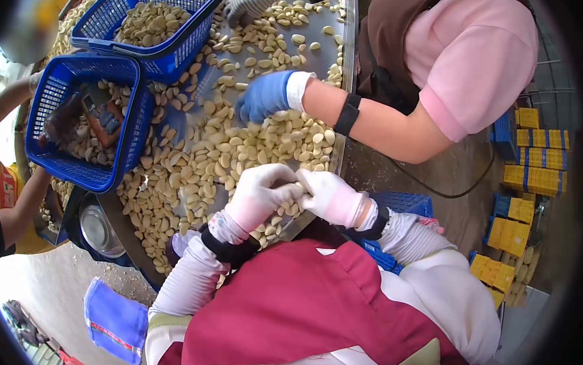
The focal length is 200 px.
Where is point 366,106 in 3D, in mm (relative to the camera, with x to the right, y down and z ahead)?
(108, -108, 262)

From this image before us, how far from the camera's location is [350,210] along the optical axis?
302 millimetres

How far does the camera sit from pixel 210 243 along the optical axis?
0.282 m

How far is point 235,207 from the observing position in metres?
0.298

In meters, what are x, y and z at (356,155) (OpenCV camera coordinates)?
(0.454, -0.188, 1.357)

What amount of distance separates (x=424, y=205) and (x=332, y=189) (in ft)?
3.079

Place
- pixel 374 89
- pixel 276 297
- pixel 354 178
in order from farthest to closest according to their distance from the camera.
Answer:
1. pixel 354 178
2. pixel 374 89
3. pixel 276 297

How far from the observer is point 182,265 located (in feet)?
0.898

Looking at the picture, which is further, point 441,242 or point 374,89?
point 374,89

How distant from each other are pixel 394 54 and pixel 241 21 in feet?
1.211

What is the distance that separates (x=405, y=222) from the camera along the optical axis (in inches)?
11.69

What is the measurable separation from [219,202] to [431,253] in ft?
1.454

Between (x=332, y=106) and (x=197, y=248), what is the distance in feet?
0.970

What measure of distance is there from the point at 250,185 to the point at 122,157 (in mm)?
212

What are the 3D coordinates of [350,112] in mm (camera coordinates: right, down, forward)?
(86, -98, 268)

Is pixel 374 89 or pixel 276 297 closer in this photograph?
pixel 276 297

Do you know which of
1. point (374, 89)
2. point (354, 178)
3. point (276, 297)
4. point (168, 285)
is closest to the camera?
point (276, 297)

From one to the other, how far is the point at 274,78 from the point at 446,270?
14.62 inches

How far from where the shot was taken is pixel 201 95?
15.43 inches

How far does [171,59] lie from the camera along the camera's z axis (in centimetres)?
26.3

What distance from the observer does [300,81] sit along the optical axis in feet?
0.930

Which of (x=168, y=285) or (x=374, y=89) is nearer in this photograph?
(x=168, y=285)

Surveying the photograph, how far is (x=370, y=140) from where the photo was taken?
282 millimetres
